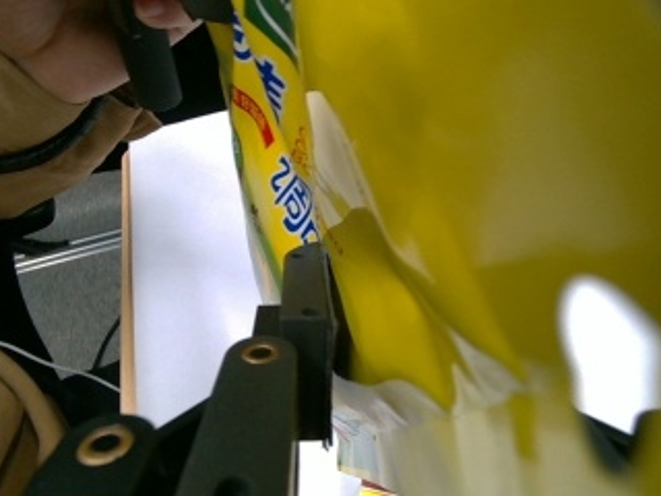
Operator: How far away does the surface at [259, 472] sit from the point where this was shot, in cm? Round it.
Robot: It's about 5 cm away.
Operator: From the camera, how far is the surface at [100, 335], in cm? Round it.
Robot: 114 cm, roughly.
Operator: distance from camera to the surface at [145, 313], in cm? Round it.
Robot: Somewhere near 33 cm.
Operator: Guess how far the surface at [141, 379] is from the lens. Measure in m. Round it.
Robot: Its depth is about 0.29 m.
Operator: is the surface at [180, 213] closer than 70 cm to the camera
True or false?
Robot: true
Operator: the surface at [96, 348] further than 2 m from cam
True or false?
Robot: false
